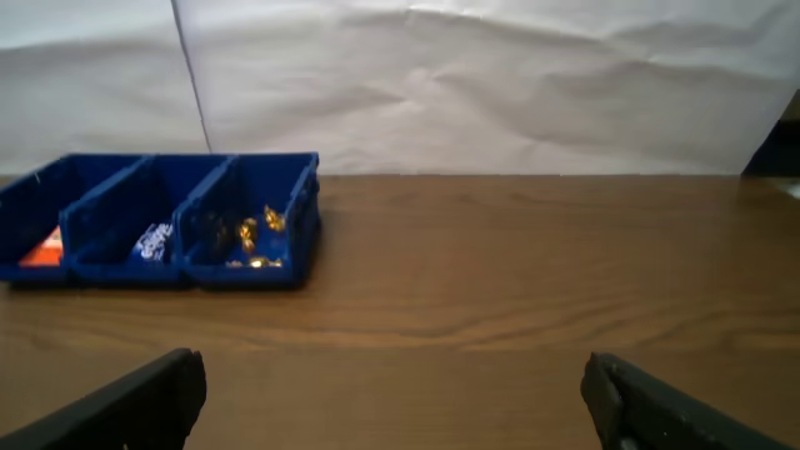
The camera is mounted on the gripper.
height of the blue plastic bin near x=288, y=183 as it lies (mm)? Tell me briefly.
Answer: It stands 82 mm high.
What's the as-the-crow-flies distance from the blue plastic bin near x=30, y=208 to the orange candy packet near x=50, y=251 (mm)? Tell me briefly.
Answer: Best guess: 58 mm.
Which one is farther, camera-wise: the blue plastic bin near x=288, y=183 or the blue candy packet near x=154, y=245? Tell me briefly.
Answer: It would be the blue plastic bin.
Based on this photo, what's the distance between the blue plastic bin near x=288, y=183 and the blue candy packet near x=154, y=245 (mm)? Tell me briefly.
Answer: Best guess: 151 mm.
